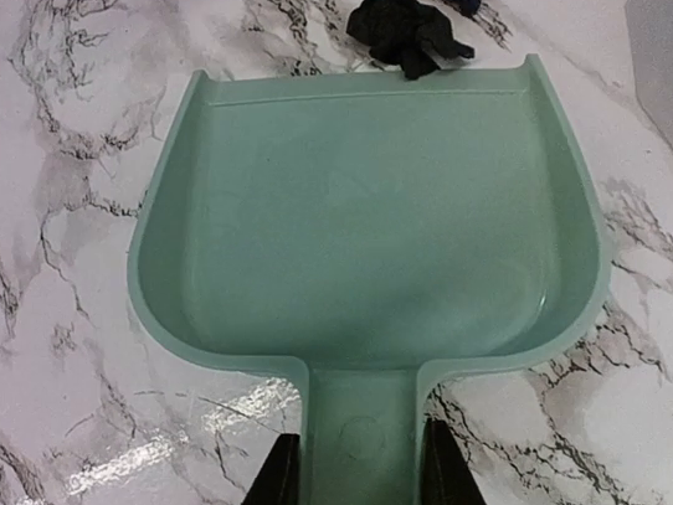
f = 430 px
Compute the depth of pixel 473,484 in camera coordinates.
About 6.9 cm
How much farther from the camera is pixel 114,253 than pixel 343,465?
About 7.8 cm
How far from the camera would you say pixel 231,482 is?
About 14.5 cm
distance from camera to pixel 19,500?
About 15.3 cm
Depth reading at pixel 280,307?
About 13.9 cm
